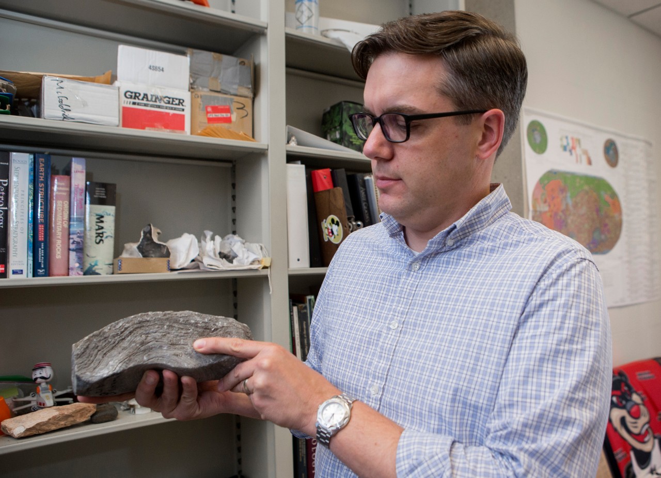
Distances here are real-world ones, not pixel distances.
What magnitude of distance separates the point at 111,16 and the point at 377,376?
1.49 meters

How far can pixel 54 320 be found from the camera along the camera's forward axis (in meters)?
1.55

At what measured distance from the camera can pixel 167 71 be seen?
1512 millimetres

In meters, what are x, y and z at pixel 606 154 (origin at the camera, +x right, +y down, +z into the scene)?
(1.83, -0.56, 3.00)

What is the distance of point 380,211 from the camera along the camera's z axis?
1.86m

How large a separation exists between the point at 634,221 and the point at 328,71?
246cm

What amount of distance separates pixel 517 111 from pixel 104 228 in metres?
1.21

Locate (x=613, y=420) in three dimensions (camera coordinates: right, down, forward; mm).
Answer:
(1475, 946, 2365)

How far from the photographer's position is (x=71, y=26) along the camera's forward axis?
159 cm

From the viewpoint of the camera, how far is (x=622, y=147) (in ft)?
10.2

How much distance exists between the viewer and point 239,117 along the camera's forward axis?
65.3 inches

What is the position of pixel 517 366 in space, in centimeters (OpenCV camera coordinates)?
(30, 21, 73)

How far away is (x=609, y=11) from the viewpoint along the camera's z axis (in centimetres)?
306

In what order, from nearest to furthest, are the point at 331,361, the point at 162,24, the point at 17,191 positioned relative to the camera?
1. the point at 331,361
2. the point at 17,191
3. the point at 162,24

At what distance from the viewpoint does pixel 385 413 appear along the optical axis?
88 centimetres

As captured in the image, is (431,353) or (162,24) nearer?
(431,353)

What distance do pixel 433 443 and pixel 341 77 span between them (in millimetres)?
1860

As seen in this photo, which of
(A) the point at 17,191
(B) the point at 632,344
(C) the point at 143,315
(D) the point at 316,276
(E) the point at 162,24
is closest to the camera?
(C) the point at 143,315

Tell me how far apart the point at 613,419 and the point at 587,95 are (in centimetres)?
194

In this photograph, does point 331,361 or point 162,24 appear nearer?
point 331,361

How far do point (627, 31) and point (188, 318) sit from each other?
3711mm

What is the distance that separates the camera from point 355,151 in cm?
192
